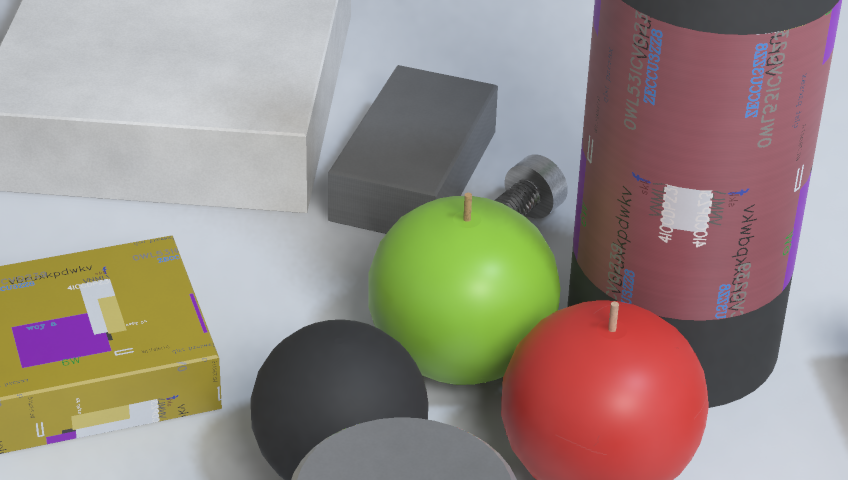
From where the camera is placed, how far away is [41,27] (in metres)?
0.78

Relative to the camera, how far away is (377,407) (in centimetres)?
59.8

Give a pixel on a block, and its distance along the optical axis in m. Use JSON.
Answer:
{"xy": [411, 148], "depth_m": 0.746}

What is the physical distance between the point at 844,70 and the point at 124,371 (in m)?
0.36

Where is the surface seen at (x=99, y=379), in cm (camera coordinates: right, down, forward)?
(-10.6, 4.6, 63.8)

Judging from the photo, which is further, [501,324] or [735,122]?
[501,324]

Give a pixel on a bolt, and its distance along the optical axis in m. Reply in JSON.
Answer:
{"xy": [534, 187], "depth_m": 0.742}

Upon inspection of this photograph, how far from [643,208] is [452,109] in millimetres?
160

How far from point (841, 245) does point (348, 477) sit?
303 mm

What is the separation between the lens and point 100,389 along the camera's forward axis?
0.64 metres

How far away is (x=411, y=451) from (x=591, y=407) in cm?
9.7

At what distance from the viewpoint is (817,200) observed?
2.517ft

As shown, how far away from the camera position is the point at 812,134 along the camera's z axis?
2.039ft

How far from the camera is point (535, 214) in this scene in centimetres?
75.1

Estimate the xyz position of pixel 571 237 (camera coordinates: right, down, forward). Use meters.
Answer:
(0.056, -0.001, 0.744)

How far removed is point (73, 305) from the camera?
2.188ft

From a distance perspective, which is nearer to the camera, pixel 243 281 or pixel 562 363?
pixel 562 363

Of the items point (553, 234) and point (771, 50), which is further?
point (553, 234)

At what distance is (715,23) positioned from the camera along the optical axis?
22.67 inches
